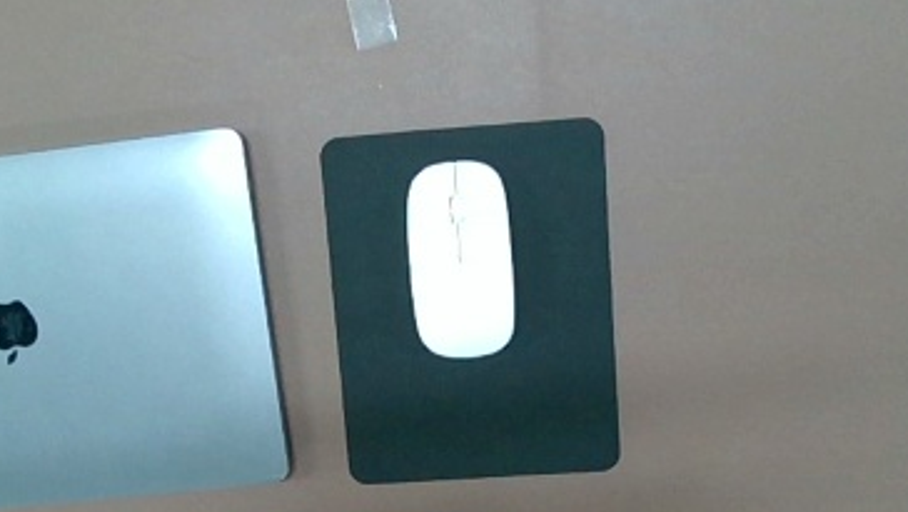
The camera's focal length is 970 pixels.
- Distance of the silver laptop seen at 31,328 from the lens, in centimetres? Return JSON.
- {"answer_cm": 57.5}
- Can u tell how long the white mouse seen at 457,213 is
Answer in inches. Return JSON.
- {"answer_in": 4.5}
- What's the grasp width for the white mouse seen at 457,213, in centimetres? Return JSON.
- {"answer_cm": 6.0}
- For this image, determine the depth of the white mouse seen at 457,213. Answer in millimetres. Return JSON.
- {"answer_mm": 561}
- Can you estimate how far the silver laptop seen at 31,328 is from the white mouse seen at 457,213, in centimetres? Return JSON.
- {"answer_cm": 26.3}
